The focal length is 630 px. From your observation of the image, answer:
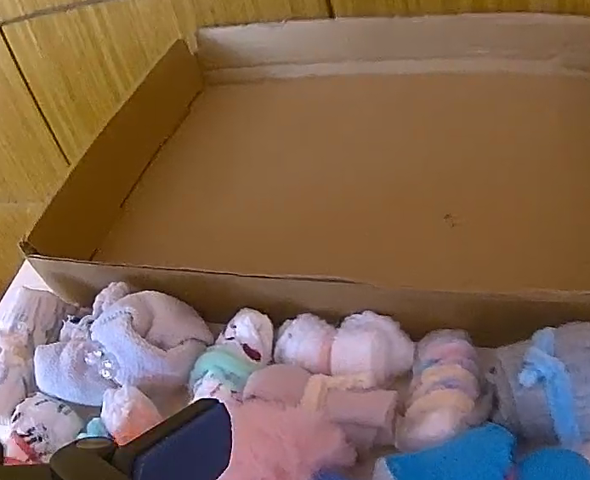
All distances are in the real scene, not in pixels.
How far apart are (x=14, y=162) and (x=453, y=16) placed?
63.9cm

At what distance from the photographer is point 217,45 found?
1.822 feet

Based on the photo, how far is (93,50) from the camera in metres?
0.651

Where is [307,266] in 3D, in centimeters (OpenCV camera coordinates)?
(0.7, 1.6, 38.9)

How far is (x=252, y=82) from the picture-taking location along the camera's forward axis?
1.826 feet

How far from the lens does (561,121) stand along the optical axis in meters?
0.424

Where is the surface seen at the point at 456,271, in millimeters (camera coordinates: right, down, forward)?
(91, 18, 358)

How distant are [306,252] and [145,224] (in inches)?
5.11

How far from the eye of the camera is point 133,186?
1.582ft

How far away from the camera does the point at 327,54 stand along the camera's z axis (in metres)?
0.528

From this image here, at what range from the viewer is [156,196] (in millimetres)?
477

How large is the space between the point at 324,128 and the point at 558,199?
19.0 centimetres

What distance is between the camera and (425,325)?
0.290 meters

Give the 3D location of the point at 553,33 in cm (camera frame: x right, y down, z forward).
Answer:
(19.0, -15.9, 44.3)

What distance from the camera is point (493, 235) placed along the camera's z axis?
1.212 feet
